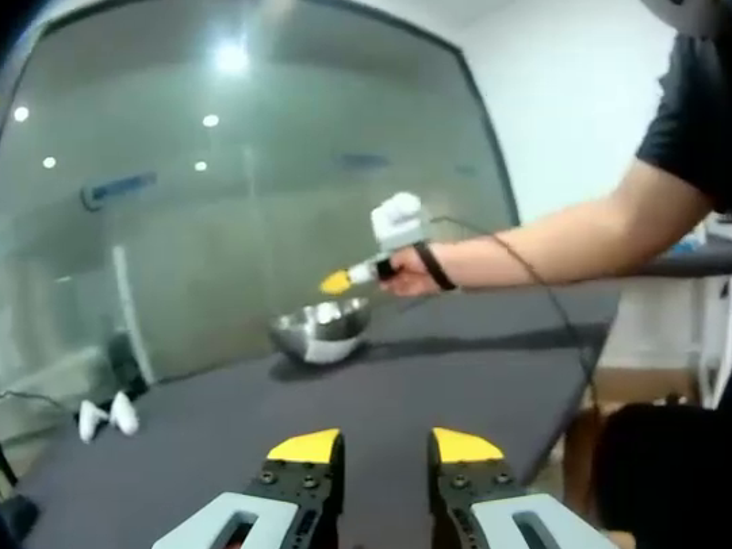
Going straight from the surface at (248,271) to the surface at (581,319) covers 789 mm.
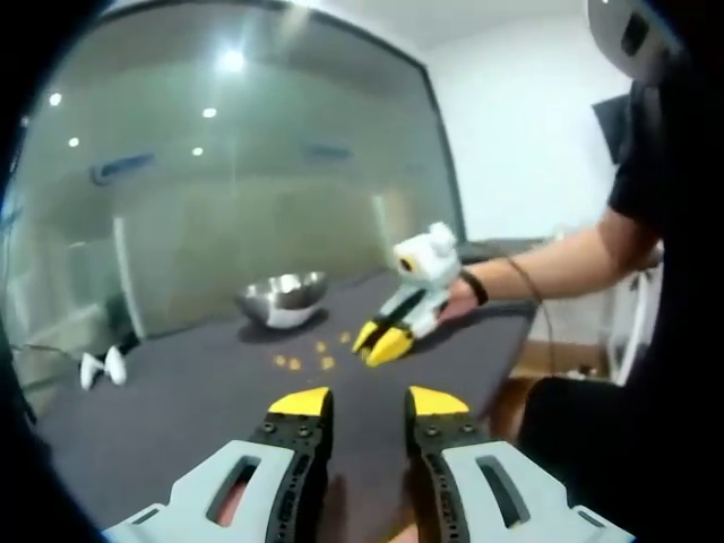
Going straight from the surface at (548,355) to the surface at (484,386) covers 1477 mm.
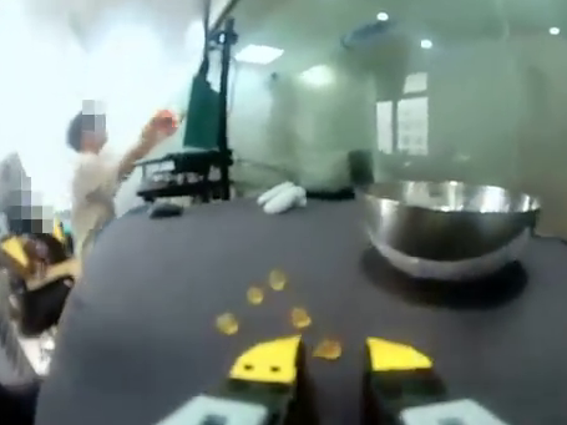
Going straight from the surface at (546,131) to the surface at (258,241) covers 578 mm.
